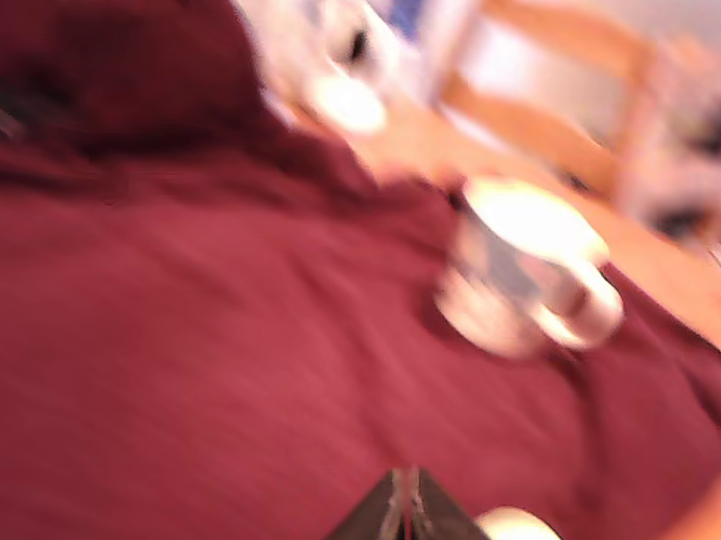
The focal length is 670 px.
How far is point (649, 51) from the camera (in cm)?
78.3
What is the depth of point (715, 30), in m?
1.203
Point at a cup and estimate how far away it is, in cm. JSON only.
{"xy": [523, 278], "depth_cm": 40.7}
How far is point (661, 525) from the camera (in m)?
0.322
